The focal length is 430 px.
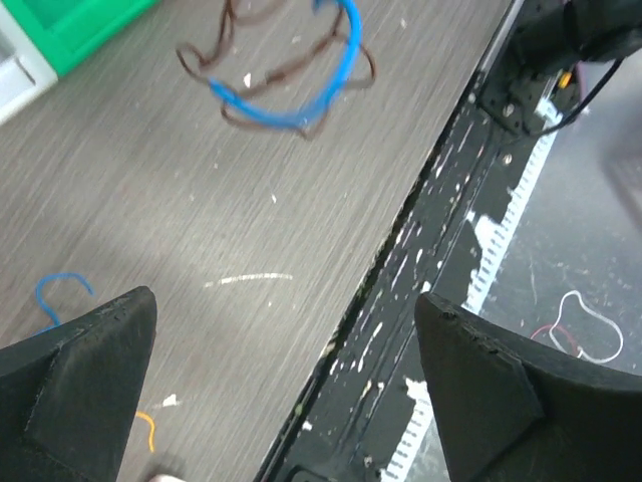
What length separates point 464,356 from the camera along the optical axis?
10.8 cm

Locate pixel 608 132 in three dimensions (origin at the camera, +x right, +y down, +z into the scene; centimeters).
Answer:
(36.5, -13.9, 57.6)

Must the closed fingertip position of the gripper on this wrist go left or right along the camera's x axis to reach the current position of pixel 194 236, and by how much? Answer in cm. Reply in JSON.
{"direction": "left", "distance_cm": 9.3}

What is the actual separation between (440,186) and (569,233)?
0.19 metres

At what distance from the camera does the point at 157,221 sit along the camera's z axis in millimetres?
344

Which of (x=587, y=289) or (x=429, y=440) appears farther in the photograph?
(x=587, y=289)

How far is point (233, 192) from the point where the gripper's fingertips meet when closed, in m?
0.24

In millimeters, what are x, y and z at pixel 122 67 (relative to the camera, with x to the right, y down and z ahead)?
(-159, -139, 337)

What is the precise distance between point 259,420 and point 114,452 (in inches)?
11.07

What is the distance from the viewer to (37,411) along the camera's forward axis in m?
0.08

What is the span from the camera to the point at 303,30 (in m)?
0.40

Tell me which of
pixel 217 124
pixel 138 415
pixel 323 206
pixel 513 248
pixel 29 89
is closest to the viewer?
pixel 29 89

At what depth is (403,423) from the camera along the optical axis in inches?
16.89

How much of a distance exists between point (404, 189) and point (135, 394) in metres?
0.36

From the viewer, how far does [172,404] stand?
1.125 ft

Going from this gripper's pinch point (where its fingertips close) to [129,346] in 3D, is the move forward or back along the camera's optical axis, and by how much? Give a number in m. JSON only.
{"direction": "back", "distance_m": 0.028}

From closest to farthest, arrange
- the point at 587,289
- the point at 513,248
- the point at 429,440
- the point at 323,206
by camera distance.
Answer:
1. the point at 323,206
2. the point at 429,440
3. the point at 513,248
4. the point at 587,289

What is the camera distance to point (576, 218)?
1.782ft

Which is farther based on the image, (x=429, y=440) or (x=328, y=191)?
(x=429, y=440)

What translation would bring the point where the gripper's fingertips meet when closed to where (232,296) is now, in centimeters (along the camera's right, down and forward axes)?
(-6.3, 2.9, 21.8)

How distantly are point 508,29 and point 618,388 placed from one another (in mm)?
539

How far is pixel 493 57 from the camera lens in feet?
1.64

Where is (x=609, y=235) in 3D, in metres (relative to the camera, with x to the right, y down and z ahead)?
(0.361, -0.007, 0.567)

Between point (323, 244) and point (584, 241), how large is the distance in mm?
348

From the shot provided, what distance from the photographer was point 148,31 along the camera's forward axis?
1.135 ft

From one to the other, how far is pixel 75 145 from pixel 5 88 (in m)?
0.06
